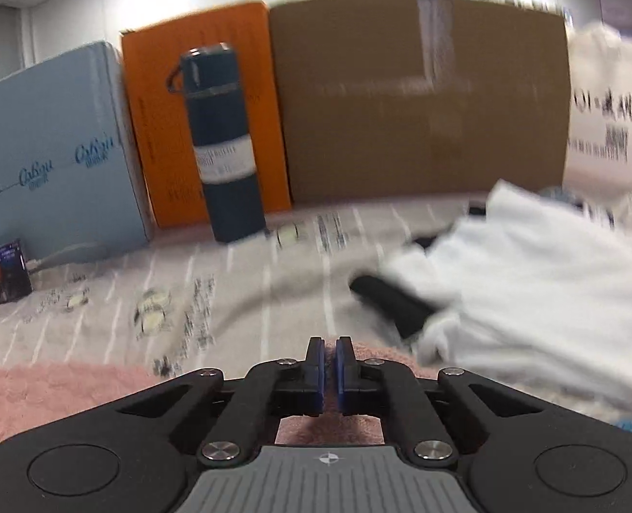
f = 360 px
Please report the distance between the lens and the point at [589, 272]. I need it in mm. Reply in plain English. From the viewpoint of this photo, the point at [589, 272] is 231 mm away.
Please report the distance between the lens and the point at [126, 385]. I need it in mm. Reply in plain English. From the viewpoint of this photo, the point at [126, 385] is 198 mm away.
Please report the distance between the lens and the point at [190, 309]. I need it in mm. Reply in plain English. From the viewpoint of this photo, the point at [190, 309] is 271 mm away.
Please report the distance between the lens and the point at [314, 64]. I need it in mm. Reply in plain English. From the viewpoint of this photo, the point at [314, 64] is 396 mm away.
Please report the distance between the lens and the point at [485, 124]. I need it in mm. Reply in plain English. From the viewpoint of this photo, the point at [485, 124] is 419 mm away.
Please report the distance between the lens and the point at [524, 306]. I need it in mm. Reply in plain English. From the viewpoint of this photo, the point at [524, 306] is 212 mm away.
